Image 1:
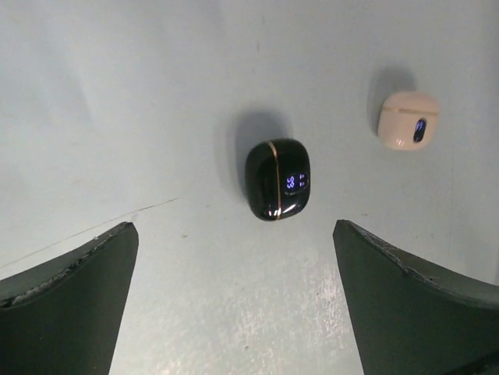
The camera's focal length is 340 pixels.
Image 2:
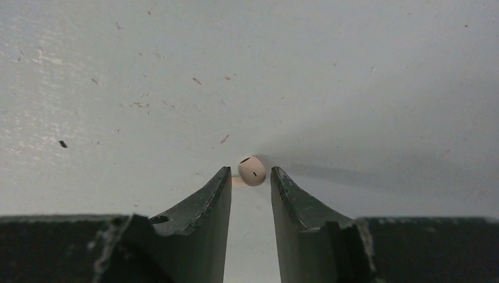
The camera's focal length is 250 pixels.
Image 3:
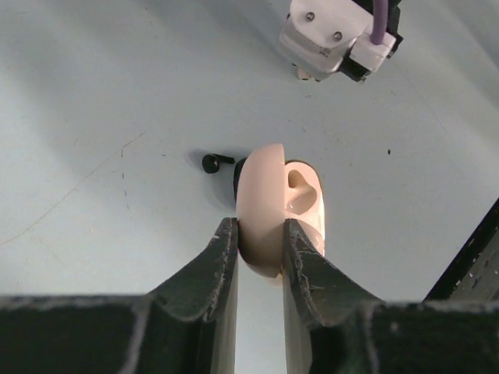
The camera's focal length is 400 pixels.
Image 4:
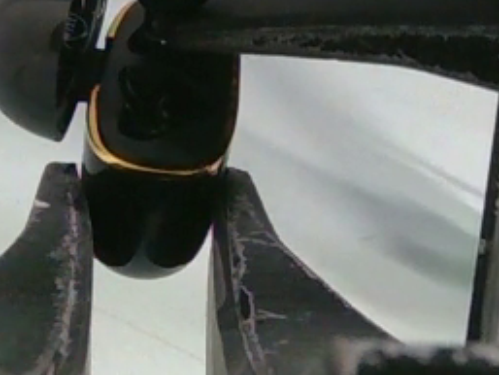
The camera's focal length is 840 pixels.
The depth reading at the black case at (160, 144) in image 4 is 4.8 in.
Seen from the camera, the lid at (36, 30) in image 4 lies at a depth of 4.5 in.
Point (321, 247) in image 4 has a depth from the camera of 22.4 in.
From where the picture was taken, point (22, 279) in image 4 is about 3.7 in away.
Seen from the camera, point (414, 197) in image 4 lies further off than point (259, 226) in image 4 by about 20.4 in.
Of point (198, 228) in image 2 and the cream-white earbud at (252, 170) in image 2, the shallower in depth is point (198, 228) in image 2.
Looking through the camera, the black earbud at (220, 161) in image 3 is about 14.4 in away.
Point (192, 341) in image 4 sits 3.1 in from the camera.
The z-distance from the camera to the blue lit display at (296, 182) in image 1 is 8.3 in.
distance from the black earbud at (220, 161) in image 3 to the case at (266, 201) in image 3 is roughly 9.0 in
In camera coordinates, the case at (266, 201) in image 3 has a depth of 5.6 in.
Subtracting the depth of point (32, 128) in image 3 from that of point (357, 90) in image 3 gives 4.0 in.
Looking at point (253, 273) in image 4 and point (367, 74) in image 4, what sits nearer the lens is point (253, 273) in image 4.
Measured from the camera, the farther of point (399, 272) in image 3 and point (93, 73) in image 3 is point (399, 272) in image 3.
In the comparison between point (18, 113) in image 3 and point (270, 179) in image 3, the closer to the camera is point (270, 179) in image 3.
